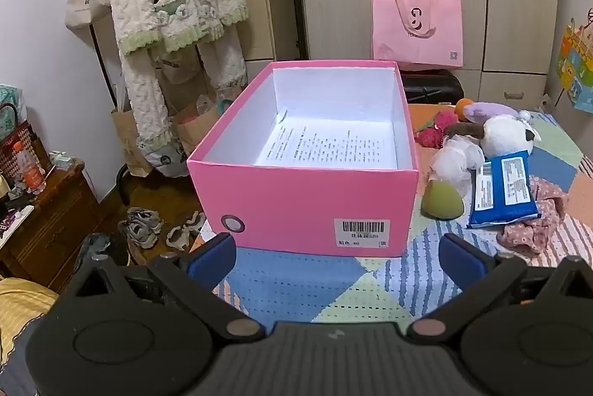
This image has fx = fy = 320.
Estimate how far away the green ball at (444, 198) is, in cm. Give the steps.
True size ≈ 4.0 cm
Endpoints: (440, 218), (448, 183)
Size in the image = √((448 - 440)² + (218 - 183)²) = 36 px
Depth = focal length × true size / size in the image = 320 × 4.0 / 36 = 35.6 cm
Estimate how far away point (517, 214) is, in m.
0.294
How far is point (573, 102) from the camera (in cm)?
80.8
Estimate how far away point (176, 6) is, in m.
0.799
